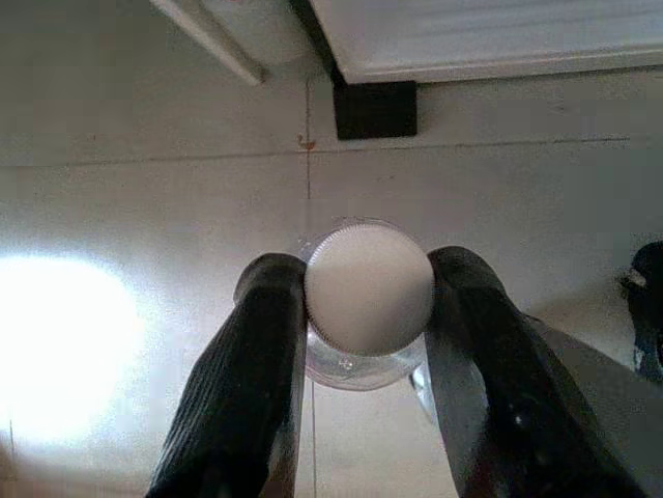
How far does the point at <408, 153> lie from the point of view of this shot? 59.3 cm
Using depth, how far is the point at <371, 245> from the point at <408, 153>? 52.7 cm
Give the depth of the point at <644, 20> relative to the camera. 45.9 cm
